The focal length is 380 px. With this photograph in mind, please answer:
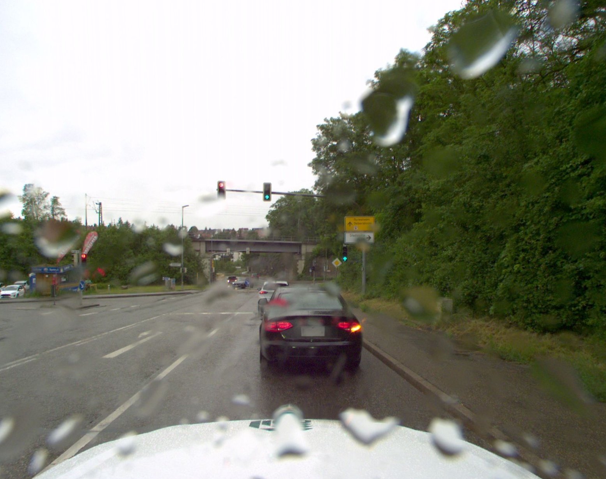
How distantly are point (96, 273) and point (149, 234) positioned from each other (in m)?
14.8

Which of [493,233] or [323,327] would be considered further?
[493,233]

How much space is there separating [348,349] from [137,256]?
6362cm

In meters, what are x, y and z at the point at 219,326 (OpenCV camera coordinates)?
(-2.68, 2.75, 11.68)

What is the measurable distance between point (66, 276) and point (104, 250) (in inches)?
1021

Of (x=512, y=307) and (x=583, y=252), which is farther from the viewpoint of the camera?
(x=512, y=307)

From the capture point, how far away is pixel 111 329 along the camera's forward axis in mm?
11379

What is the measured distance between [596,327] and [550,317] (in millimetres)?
987

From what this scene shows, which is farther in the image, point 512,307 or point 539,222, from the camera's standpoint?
point 512,307

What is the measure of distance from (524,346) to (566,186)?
300 centimetres

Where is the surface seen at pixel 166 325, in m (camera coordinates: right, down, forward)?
(-4.57, 2.84, 12.10)

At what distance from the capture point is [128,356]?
712 centimetres

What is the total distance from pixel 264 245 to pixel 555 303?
7352 centimetres

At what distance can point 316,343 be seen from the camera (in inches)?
227

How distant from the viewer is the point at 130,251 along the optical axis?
5841 cm

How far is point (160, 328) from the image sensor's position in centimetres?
1152

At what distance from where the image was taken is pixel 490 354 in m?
7.45

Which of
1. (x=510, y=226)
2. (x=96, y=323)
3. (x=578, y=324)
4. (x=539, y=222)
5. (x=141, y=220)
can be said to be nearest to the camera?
(x=578, y=324)

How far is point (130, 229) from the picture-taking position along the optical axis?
223 ft

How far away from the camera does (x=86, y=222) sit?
68.0 m

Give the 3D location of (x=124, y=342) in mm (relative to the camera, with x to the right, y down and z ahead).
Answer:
(-4418, 2499, 8804)

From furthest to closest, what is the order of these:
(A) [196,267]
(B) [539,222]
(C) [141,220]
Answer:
(C) [141,220]
(A) [196,267]
(B) [539,222]

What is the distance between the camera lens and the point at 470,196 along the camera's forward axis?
1107cm
